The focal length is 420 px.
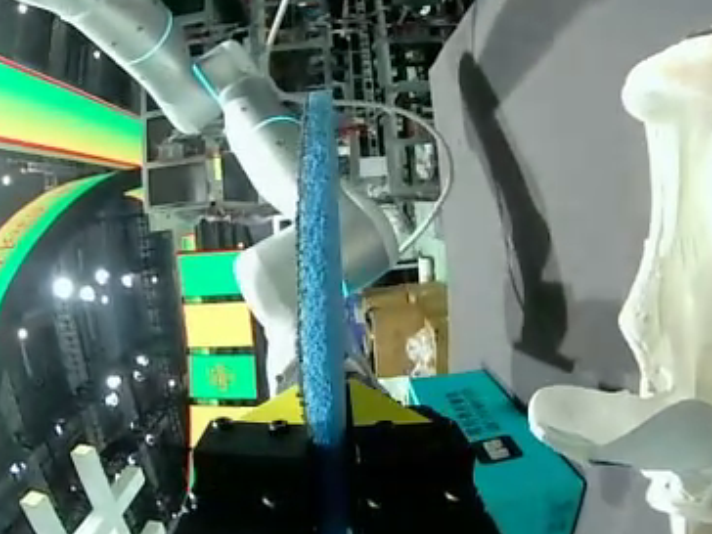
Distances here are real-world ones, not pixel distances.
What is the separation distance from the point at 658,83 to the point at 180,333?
775.3cm

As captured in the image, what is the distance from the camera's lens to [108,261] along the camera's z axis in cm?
580.7

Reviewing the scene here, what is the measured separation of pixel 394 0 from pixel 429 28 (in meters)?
0.291

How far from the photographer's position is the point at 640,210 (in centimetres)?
27.0

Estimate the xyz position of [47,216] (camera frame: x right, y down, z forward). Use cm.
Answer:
(-373.5, -52.9, 398.8)

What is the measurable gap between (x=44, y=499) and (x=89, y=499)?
4.126ft

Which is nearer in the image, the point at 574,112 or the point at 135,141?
the point at 574,112

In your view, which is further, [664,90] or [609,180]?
[609,180]

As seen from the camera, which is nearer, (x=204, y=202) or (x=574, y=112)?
(x=574, y=112)

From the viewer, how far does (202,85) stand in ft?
1.794

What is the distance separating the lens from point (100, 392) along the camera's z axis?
17.914ft

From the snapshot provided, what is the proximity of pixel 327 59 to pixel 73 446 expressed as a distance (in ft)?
20.222

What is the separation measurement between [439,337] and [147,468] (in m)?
6.380

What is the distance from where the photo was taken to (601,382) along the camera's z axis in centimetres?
33.8

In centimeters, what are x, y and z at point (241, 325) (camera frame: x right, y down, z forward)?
(-198.7, 104.3, 701.1)

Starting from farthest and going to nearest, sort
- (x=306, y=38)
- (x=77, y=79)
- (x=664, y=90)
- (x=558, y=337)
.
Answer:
(x=77, y=79) → (x=306, y=38) → (x=558, y=337) → (x=664, y=90)

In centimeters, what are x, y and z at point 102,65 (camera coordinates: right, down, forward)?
(-414.3, -318.6, 522.9)

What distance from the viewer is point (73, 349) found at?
16.298 feet

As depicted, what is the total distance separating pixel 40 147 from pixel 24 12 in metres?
2.271

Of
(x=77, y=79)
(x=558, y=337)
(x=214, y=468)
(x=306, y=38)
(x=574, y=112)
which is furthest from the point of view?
(x=77, y=79)

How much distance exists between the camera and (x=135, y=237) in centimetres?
650.2

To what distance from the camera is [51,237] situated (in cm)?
404.3

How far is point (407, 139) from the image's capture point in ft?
7.489
